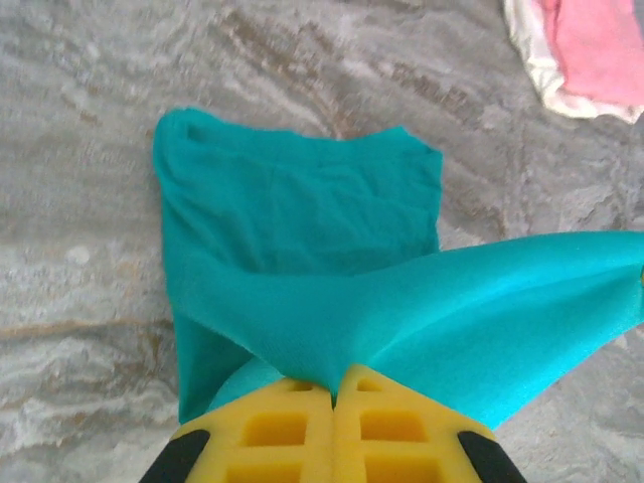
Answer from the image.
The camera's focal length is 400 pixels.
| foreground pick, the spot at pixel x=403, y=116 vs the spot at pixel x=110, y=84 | the spot at pixel x=110, y=84 |
